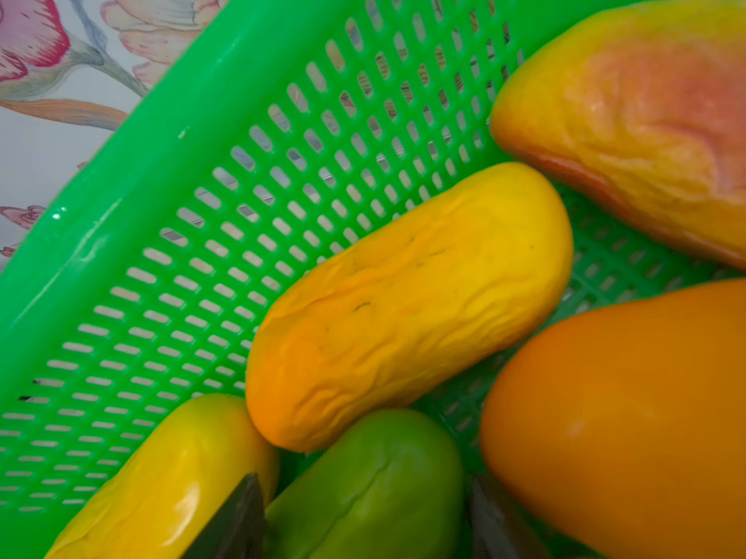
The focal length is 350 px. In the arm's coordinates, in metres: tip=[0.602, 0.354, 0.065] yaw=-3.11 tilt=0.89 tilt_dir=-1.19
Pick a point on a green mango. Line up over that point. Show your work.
Green mango: at (364, 521)
Spot straight below the gripper: (374, 500)
Gap right in the image ~ 0.007 m, after correcting for the viewing angle (in raw pixels, the point is left of the landing spot)
Gap up in the image ~ -0.001 m
Image right, in the arm's axes = (cos(yaw), sin(yaw)) = (cos(-3.11), sin(-3.11)) = (-1.000, -0.032)
Image up, in the arm's axes = (-sin(yaw), cos(yaw)) = (0.032, -1.000)
Move = gap right * image right + gap up * image up = 0.007 * (-1.000, -0.032) + (-0.001) * (0.032, -1.000) = (-0.007, 0.001) m
Target = tip + move = (0.602, 0.354) + (-0.007, 0.001) = (0.595, 0.355) m
Distance to move = sqrt((-0.007)**2 + 0.001**2) = 0.007 m
Lined up before moving (within 0.02 m)? 0.007 < 0.02, so yes
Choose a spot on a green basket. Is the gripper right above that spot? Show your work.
Green basket: at (316, 116)
Spot straight below the gripper: (374, 500)
Gap right in the image ~ -0.003 m
Gap up in the image ~ 0.093 m
Image right, in the arm's axes = (cos(yaw), sin(yaw)) = (cos(-3.11), sin(-3.11)) = (-1.000, -0.032)
Image up, in the arm's axes = (-sin(yaw), cos(yaw)) = (0.032, -1.000)
Move = gap right * image right + gap up * image up = -0.003 * (-1.000, -0.032) + 0.093 * (0.032, -1.000) = (0.006, -0.093) m
Target = tip + move = (0.602, 0.354) + (0.006, -0.093) = (0.608, 0.261) m
Distance to move = sqrt(0.006**2 + (-0.093)**2) = 0.093 m
Lined up (within 0.02 m)? 0.093 >= 0.02, so no
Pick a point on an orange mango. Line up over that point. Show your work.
Orange mango: at (706, 112)
Spot straight below the gripper: (374, 500)
Gap right in the image ~ 0.088 m
Gap up in the image ~ 0.080 m
Image right, in the arm's axes = (cos(yaw), sin(yaw)) = (cos(-3.11), sin(-3.11)) = (-1.000, -0.032)
Image up, in the arm's axes = (-sin(yaw), cos(yaw)) = (0.032, -1.000)
Move = gap right * image right + gap up * image up = 0.088 * (-1.000, -0.032) + 0.080 * (0.032, -1.000) = (-0.085, -0.083) m
Target = tip + move = (0.602, 0.354) + (-0.085, -0.083) = (0.517, 0.271) m
Distance to move = sqrt((-0.085)**2 + (-0.083)**2) = 0.119 m
Lined up before moving (within 0.02 m)? 0.119 >= 0.02, so no
